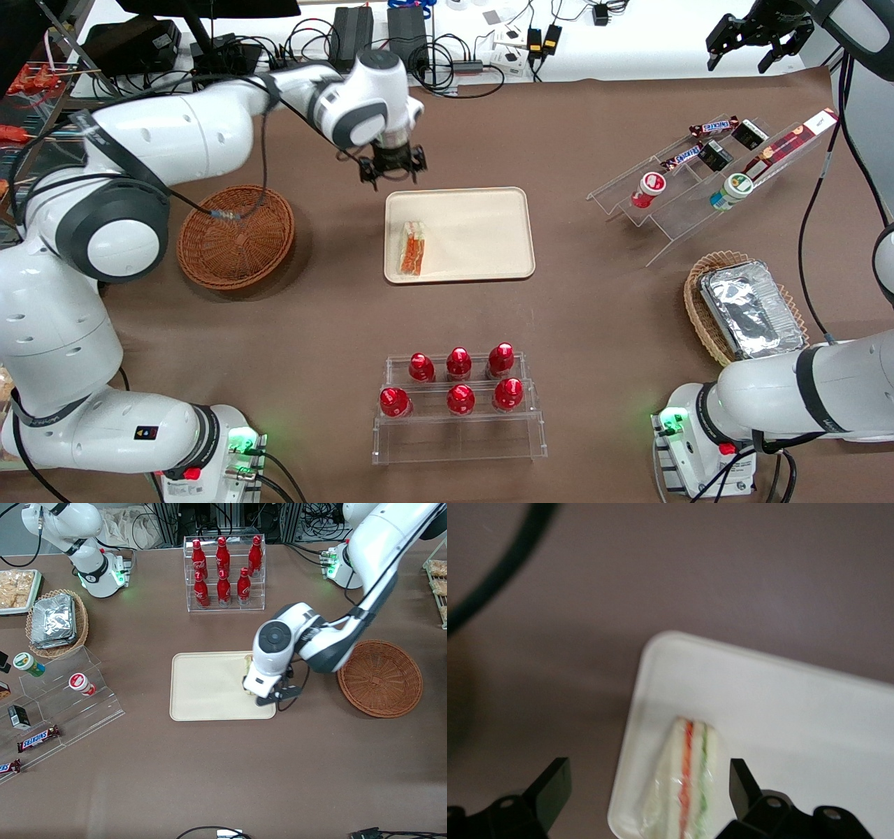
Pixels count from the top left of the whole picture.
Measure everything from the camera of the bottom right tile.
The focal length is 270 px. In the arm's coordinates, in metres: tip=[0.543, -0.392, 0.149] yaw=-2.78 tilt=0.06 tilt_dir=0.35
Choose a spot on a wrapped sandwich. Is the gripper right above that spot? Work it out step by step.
Wrapped sandwich: pixel (685, 782)
Where the gripper would land: (668, 699)
Gap right in the picture ≈ 0.019 m
Gap up in the picture ≈ -0.097 m
Picture right, in the arm's axes = (cos(yaw), sin(yaw)) = (cos(-2.78), sin(-2.78)) = (-0.935, -0.354)
Picture up, in the arm's axes = (-sin(yaw), cos(yaw)) = (0.354, -0.935)
Move = gap right × picture right + gap up × picture up = 0.019 × (-0.935, -0.354) + (-0.097) × (0.354, -0.935) = (-0.052, 0.084) m
Goal = tip + move = (0.543, -0.392) + (-0.052, 0.084) = (0.491, -0.308) m
Length of the move = √((-0.052)² + 0.084²) = 0.099 m
Lined up (within 0.02 m)? 0.099 ≥ 0.02, so no
